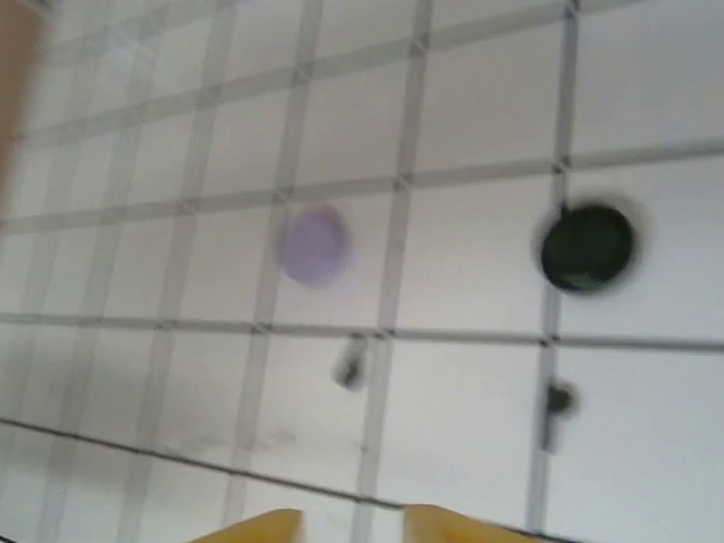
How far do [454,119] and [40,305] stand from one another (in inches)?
17.09

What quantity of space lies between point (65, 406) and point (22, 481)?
83 mm

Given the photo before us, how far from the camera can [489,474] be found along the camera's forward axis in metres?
0.321

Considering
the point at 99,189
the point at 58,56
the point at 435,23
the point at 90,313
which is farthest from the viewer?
the point at 58,56

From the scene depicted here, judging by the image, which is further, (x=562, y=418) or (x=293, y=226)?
(x=293, y=226)

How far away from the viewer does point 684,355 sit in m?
0.293

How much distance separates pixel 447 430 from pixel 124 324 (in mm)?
304

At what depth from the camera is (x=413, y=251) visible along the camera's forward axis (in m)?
0.385

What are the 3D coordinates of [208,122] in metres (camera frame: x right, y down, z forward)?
(-0.131, -0.126, 0.523)

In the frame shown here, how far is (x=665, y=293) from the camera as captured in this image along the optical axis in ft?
1.001

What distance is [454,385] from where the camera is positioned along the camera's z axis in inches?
13.64

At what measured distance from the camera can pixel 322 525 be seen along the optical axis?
0.362 meters

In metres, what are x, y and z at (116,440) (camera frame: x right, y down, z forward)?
(-0.197, 0.135, 0.475)

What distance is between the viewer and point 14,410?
558mm

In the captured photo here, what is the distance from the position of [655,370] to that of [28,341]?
54.4 cm

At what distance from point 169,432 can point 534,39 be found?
14.46 inches

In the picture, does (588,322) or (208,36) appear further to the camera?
(208,36)

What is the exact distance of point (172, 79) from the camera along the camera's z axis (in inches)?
22.35

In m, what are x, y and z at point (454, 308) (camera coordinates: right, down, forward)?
(0.054, 0.022, 0.360)

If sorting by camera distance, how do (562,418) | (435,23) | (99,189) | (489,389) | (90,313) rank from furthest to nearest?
(99,189), (90,313), (435,23), (489,389), (562,418)

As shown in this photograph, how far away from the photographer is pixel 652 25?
34.9cm

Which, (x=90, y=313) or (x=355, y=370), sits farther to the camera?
(x=90, y=313)

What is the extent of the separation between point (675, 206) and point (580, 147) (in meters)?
0.062
